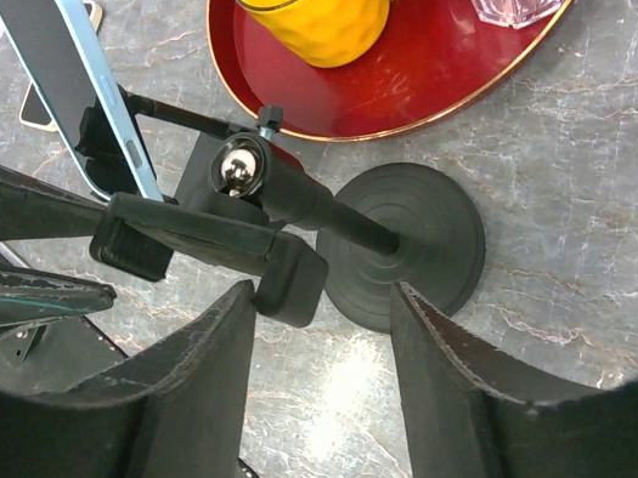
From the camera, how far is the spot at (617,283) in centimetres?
25.3
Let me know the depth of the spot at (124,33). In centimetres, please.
49.7
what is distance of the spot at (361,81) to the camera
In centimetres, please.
34.5
